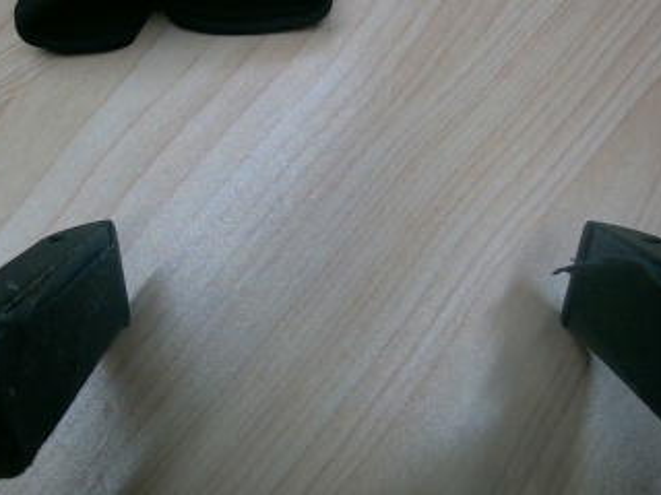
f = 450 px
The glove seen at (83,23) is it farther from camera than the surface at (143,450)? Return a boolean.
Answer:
True
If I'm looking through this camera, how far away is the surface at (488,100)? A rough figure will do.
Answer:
~12 centimeters.
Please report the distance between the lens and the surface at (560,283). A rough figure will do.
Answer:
~10 centimeters.
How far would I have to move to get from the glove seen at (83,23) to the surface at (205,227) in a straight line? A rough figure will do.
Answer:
~7 centimeters.
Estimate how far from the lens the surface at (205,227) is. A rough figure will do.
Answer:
~10 centimeters.
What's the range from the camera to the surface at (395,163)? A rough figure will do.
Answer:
~11 centimeters.
